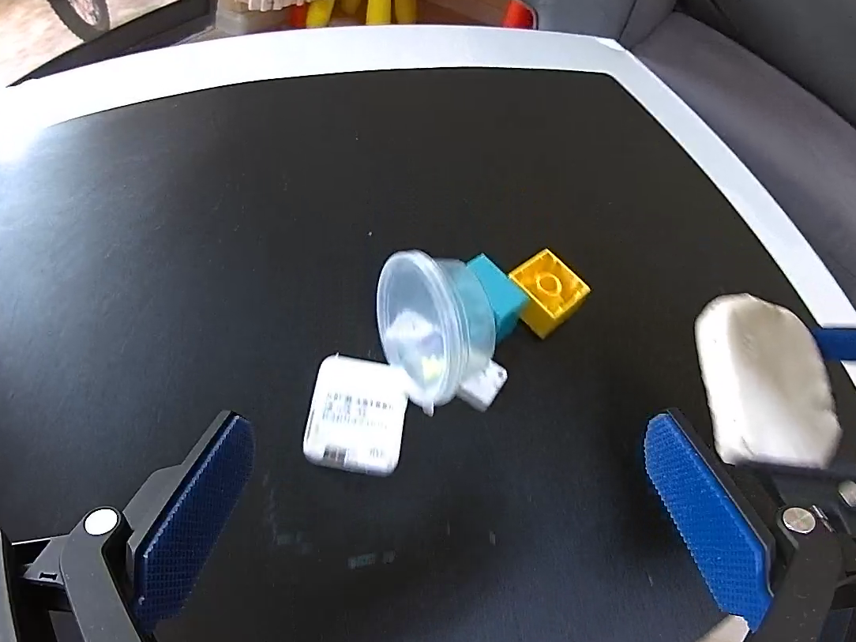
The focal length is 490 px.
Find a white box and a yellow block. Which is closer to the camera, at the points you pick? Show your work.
White box: at (354, 422), depth ≈ 19.2 cm
Yellow block: at (552, 291), depth ≈ 24.4 cm
Comparison: 19.2 < 24.4
Closer: white box
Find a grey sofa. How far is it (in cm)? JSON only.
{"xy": [801, 27], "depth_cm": 72.0}
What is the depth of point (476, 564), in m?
0.173
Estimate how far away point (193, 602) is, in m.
0.139
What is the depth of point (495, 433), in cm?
21.1
